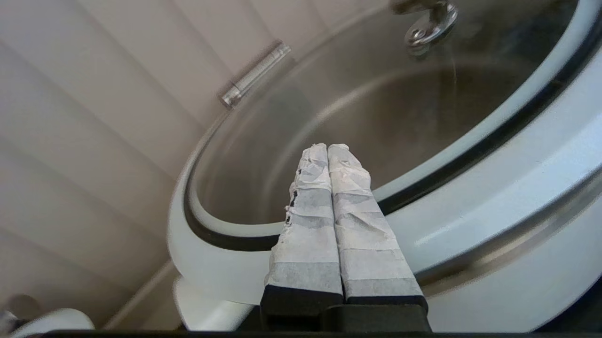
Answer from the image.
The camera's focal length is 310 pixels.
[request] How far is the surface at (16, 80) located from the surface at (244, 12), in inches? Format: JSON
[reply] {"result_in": 10.1}
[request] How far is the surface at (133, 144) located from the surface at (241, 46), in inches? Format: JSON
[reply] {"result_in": 7.4}
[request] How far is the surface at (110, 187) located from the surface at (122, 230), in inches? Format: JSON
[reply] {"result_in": 2.4}
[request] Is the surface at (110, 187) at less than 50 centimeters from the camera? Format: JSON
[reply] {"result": true}
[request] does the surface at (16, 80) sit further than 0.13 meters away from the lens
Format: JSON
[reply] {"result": true}
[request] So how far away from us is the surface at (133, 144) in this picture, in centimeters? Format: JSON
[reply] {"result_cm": 37.1}
